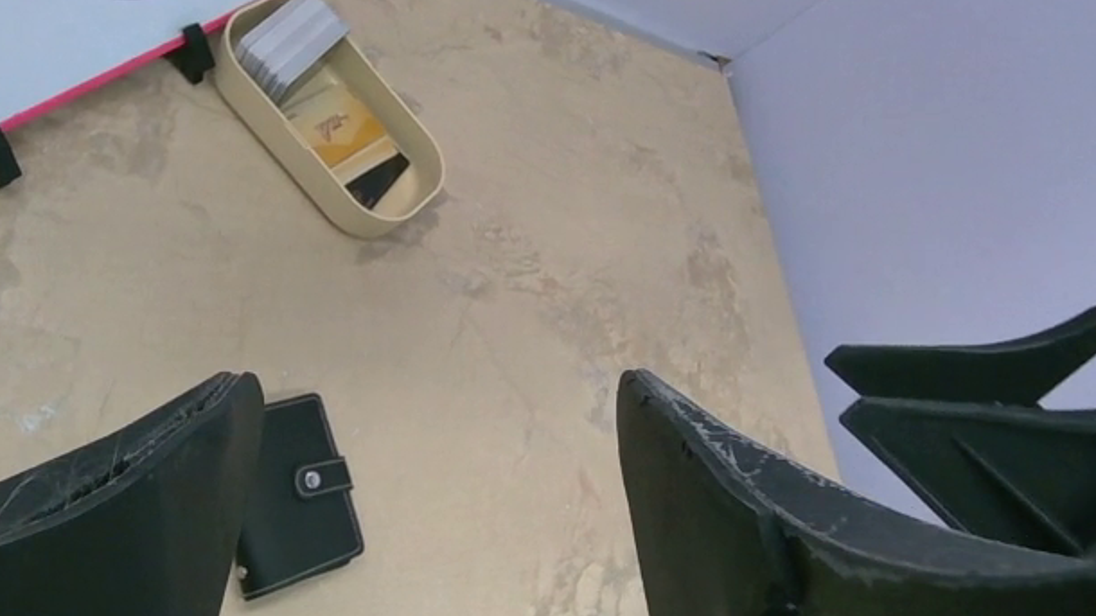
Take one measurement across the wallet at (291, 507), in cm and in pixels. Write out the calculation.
Real span ≈ 10.5 cm
Edge pixels: (272, 402), (304, 579)
Apparent span = √((304 − 272)² + (579 − 402)²) = 180 px
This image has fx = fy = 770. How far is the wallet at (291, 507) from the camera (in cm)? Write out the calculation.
Depth = focal length × real span ÷ apparent span = 770 × 10.5 ÷ 180 = 44.9 cm
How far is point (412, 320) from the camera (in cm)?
58.1
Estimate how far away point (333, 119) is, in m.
0.586
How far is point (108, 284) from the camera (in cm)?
46.1
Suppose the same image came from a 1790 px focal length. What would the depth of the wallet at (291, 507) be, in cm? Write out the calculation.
Depth = focal length × real span ÷ apparent span = 1790 × 10.5 ÷ 180 = 104.4 cm
